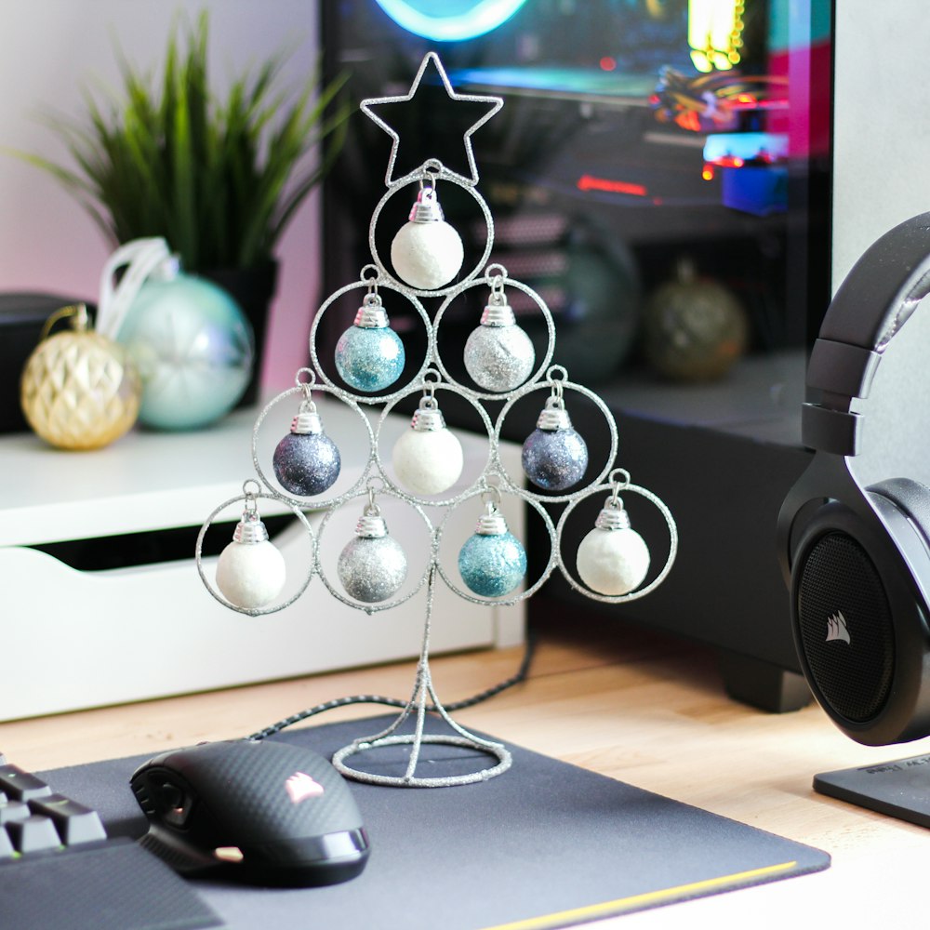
How far into the scene is the computer mouse at pixel <252, 814>, counting from the camera in m? Return JSON. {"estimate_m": 1.01}
How far into the scene is the star tree topper, counting from the camera in m? Return JSON. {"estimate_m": 1.09}
How far into the scene is the surface at <216, 251>, counting from the camera in m? Return JSON. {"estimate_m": 1.50}
How far into the scene is the mint green bauble at pixel <187, 352>, counting from the camera in m? Return JSON. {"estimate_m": 1.42}
How far into the scene is the black plant pot, counting from the camera in m? Return JSON. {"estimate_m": 1.49}
How far into the scene is the surface at <522, 709>, counting from the camera in m? Return JSON. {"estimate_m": 1.25}
What depth does the camera see the gold textured bauble at pixel <79, 386> at in m? Return JSON. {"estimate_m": 1.36}
How far into the scene is the surface at <217, 484>, counting from the camera in m? Return JSON. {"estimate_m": 1.29}
